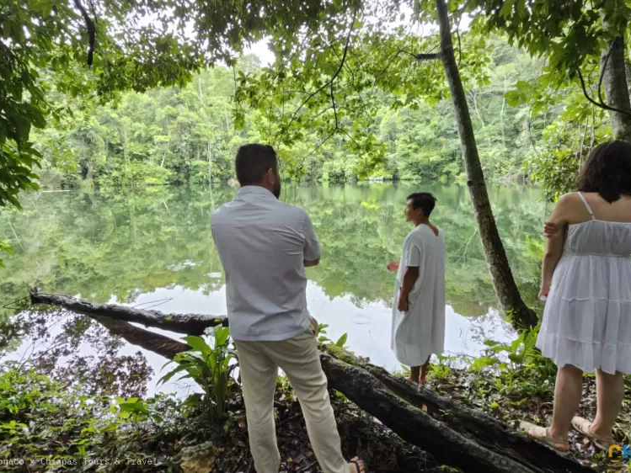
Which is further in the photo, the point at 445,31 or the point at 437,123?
the point at 437,123

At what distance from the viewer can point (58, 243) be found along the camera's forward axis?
1109cm

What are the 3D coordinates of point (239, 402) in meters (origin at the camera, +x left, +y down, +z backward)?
(0.54, 1.17, -2.38)

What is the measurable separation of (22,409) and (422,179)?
135 ft

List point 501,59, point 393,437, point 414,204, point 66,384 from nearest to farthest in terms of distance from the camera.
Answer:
point 393,437 < point 414,204 < point 66,384 < point 501,59

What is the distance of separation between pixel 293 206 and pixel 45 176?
3858 centimetres

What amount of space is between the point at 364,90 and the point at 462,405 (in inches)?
157

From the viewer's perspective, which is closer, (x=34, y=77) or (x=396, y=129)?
(x=34, y=77)

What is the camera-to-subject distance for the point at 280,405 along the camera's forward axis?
2329mm

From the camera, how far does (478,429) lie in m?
1.86

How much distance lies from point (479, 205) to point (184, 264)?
24.7 ft

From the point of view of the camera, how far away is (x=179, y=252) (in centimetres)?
1042

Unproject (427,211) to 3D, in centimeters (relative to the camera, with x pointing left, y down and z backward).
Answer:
(-82, -19, -266)

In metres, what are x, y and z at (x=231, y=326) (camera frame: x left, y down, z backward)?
(0.40, 0.42, -1.58)

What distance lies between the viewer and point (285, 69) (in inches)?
154

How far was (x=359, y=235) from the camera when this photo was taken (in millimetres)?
12744

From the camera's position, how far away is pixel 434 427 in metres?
1.71

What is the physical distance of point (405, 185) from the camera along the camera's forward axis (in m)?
37.0

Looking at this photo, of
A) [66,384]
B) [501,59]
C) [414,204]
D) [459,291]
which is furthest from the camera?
[501,59]

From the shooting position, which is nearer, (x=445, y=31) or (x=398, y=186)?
(x=445, y=31)

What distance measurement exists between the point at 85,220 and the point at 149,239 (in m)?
6.64

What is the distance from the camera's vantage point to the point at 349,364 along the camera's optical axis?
2.13m

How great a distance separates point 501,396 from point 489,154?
105 ft
